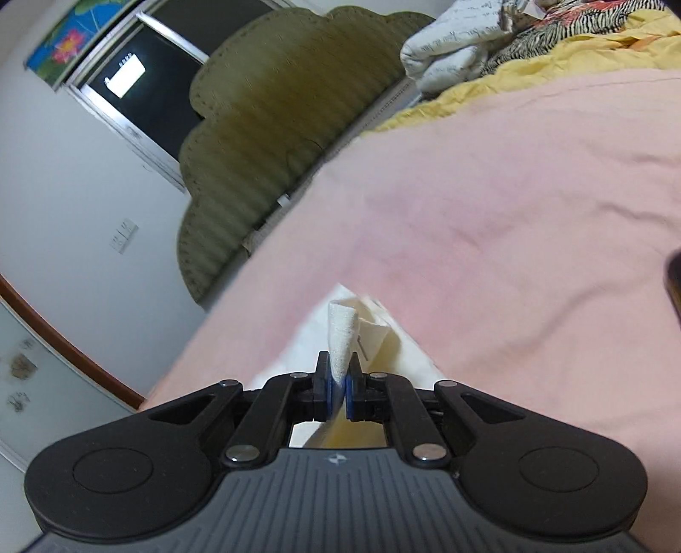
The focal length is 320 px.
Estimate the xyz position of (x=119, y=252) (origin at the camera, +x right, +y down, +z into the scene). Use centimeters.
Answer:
(-116.9, -19.2, 141.1)

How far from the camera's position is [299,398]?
0.095m

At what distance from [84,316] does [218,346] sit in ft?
5.041

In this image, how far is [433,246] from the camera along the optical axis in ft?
0.770

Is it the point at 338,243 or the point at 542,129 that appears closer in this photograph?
the point at 542,129

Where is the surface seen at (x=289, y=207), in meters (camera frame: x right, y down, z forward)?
(-0.202, -0.332, 1.275)

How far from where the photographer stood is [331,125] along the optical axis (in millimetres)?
1495

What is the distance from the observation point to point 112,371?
1.548 metres

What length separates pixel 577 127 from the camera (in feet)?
0.566

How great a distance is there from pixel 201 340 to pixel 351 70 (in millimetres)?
1542

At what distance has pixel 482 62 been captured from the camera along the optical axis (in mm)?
548

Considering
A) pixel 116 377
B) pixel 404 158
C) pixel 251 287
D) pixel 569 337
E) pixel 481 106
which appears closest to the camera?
pixel 569 337

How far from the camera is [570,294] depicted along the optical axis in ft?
0.401

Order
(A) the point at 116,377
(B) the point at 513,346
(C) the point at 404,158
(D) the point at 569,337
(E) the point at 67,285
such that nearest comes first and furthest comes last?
1. (D) the point at 569,337
2. (B) the point at 513,346
3. (C) the point at 404,158
4. (E) the point at 67,285
5. (A) the point at 116,377

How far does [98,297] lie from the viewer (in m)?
1.428

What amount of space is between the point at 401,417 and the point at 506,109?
0.353 metres

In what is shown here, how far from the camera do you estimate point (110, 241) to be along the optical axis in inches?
54.37

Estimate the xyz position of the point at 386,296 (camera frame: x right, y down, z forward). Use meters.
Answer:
(0.036, 0.006, 0.242)

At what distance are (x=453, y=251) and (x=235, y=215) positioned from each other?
4.745ft

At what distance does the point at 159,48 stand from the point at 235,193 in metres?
1.047

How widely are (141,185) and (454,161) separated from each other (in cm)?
161.5

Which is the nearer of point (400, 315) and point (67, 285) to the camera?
point (400, 315)

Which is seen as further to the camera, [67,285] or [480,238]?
[67,285]
